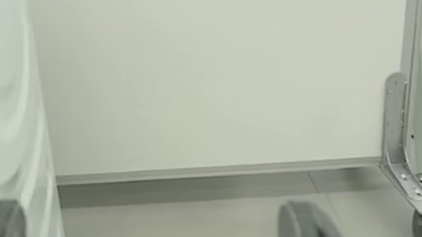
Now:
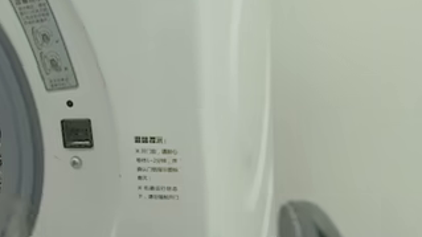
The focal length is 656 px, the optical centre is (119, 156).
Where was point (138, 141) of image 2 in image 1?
out of view
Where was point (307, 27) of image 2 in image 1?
out of view
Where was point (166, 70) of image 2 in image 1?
out of view
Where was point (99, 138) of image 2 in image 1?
out of view
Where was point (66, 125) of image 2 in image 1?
out of view
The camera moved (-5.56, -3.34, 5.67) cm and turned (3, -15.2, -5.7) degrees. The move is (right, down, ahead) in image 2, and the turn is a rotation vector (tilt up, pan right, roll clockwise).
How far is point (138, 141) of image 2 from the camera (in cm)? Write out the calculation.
In image 1: out of view, so can't triangulate
Estimated depth ≈ 41.0 cm
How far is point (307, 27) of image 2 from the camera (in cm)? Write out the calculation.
In image 1: out of view, so can't triangulate
Estimated depth ≈ 93.6 cm
